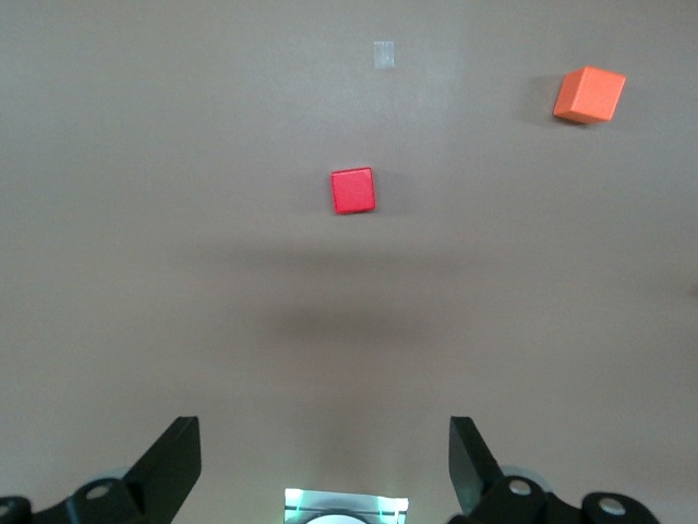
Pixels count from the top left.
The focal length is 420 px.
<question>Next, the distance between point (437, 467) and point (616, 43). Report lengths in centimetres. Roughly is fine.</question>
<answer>approx 63 centimetres</answer>
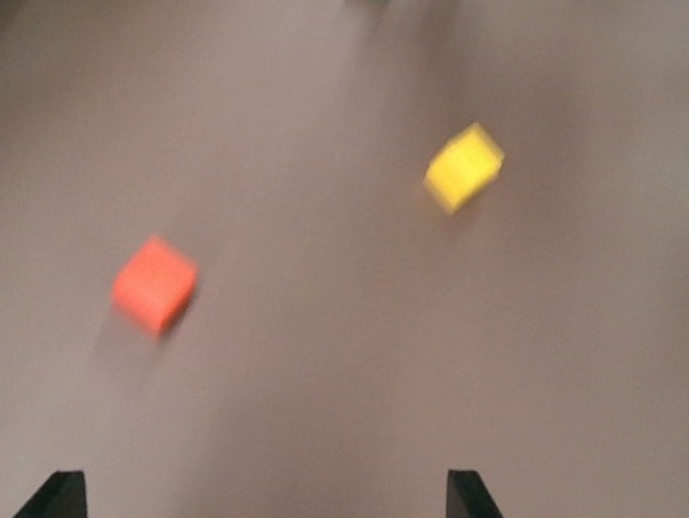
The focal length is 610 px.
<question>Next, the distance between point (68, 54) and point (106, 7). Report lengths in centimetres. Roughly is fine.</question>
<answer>approx 7 centimetres</answer>
